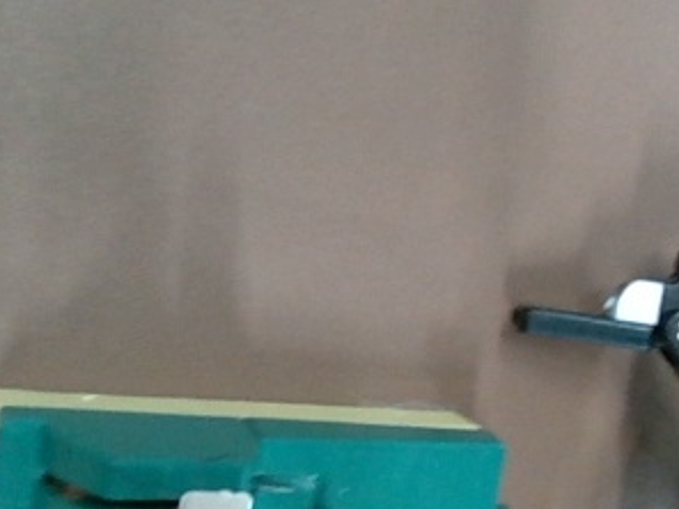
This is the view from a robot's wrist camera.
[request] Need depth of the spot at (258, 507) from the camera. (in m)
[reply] Roughly 0.20 m.
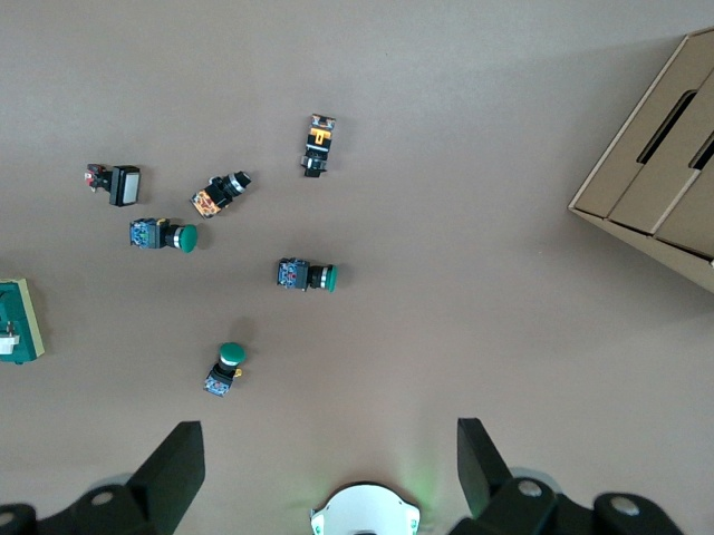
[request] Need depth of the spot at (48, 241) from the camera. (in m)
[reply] Roughly 0.59 m.
